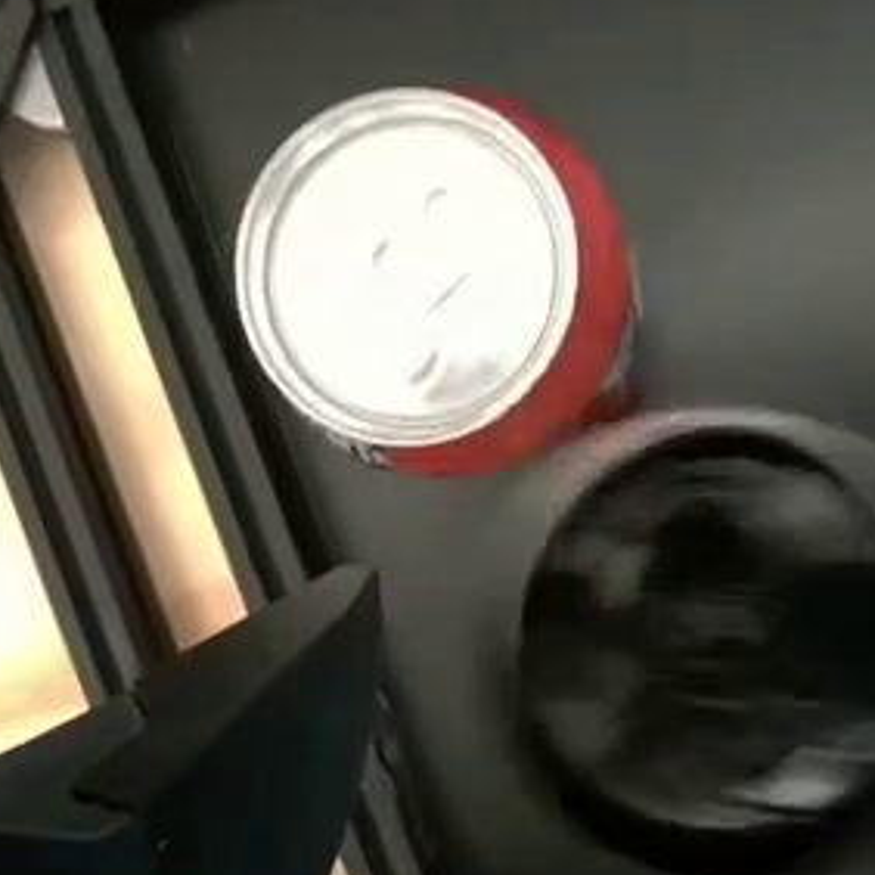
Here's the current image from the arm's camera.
Operator: Point to a red can, then give the depth in centimeters.
Robot: (439, 271), 15.4 centimeters
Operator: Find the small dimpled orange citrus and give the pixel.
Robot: The camera can't see the small dimpled orange citrus from here.
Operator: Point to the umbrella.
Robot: The camera can't see the umbrella from here.
